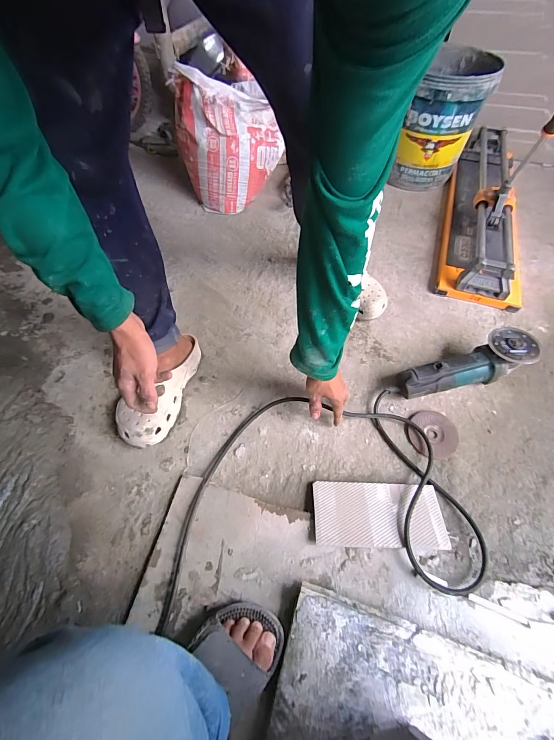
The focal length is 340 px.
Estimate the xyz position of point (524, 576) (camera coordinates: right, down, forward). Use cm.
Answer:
(40.5, 33.7, 56.5)

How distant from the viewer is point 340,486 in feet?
2.076

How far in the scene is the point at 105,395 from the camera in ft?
2.398

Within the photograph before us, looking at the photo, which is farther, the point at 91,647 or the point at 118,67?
the point at 118,67

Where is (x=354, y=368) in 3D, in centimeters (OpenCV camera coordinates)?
(17.8, -0.4, 77.6)

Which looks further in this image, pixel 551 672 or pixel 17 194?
pixel 551 672

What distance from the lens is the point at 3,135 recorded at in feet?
0.932

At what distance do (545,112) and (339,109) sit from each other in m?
1.352

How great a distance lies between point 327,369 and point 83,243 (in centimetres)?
38.3

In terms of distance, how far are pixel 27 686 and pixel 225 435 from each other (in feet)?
1.828

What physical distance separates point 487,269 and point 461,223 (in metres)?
0.298

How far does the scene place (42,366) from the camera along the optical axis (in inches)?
29.98

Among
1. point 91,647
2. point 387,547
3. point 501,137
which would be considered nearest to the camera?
point 91,647

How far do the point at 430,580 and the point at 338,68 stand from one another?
2.145 feet

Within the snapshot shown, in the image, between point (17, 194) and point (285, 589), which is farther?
point (285, 589)

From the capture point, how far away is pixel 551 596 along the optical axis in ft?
1.799

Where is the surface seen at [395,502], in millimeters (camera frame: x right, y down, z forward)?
(211, 235, 609)

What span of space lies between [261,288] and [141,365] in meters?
0.519

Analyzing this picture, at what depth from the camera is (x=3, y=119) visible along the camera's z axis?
280 millimetres

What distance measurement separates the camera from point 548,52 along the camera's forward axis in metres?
1.053

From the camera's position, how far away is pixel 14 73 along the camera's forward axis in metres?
0.280

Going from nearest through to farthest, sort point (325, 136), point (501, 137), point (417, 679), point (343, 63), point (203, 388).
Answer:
point (343, 63) < point (325, 136) < point (417, 679) < point (203, 388) < point (501, 137)

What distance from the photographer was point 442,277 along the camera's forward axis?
0.879 m
